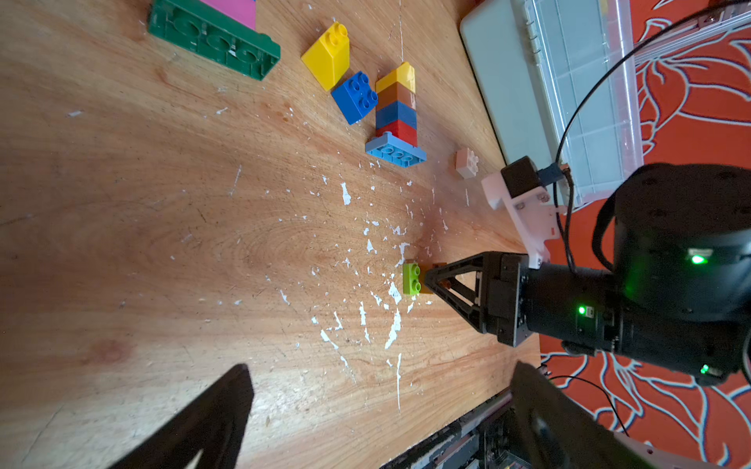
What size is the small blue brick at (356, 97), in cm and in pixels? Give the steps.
Actual span ≈ 3.5 cm
Endpoints: (339, 107), (371, 89)
Apparent span = √((371 - 339)² + (107 - 89)²) = 37 px
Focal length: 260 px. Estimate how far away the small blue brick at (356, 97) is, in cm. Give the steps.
Depth = focal length × actual span / apparent span = 260 × 3.5 / 37 = 24.6 cm
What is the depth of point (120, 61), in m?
0.14
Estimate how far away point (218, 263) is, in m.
0.16
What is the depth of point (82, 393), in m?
0.12
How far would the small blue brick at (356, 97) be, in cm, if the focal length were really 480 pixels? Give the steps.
Depth = focal length × actual span / apparent span = 480 × 3.5 / 37 = 45.4 cm
